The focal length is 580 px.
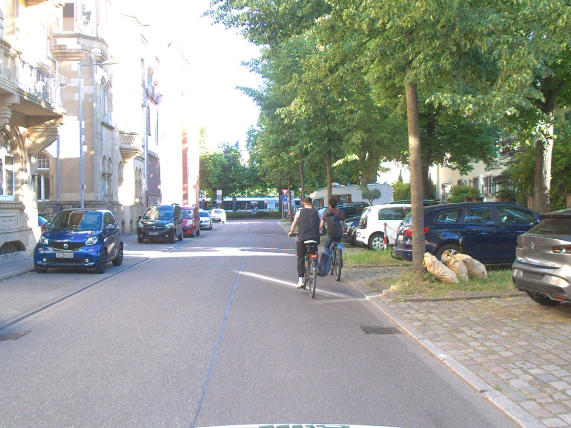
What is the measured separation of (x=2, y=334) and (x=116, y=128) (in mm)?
23261

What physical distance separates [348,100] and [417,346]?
1739 cm

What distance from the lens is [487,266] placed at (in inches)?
528

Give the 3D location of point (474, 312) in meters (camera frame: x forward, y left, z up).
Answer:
(8.28, -2.70, -1.34)

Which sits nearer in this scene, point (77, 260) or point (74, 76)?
point (77, 260)

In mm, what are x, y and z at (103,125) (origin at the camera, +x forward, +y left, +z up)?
(27136, 8619, 4000)

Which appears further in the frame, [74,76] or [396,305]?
[74,76]

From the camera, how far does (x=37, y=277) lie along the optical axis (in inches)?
523

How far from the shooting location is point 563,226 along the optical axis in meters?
7.81

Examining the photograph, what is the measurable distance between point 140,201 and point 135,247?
14.2 m

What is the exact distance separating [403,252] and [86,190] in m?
17.1

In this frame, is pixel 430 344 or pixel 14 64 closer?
pixel 430 344

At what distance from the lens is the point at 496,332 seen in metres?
6.96

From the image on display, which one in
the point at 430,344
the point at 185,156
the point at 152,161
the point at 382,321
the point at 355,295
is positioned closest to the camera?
the point at 430,344

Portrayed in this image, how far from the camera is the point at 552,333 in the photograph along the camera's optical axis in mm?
6747

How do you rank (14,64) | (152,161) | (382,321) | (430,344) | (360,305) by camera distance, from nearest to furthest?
(430,344)
(382,321)
(360,305)
(14,64)
(152,161)

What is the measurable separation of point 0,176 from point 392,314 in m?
13.0

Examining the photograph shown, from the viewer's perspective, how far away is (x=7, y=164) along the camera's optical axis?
1753 centimetres

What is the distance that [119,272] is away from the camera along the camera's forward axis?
1456 cm

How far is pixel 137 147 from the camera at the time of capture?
31.1 metres

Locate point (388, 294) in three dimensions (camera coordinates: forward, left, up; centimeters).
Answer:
(1033, -183, -136)

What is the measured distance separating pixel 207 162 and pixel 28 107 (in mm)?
57059

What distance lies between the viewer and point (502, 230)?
496 inches
